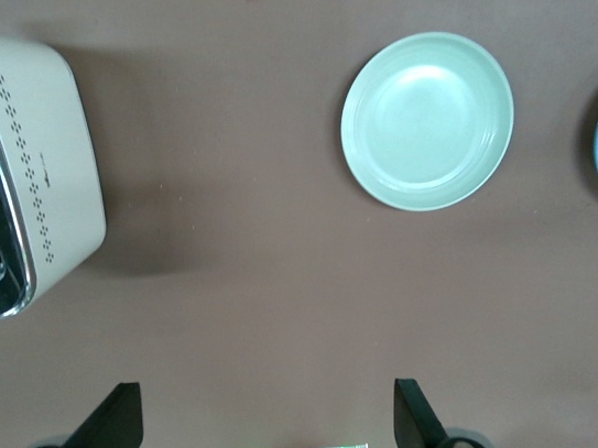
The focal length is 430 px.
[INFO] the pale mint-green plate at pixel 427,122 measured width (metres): 0.20
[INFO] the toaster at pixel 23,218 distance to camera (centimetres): 36
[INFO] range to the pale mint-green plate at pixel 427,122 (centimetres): 50
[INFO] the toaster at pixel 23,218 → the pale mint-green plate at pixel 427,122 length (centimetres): 43
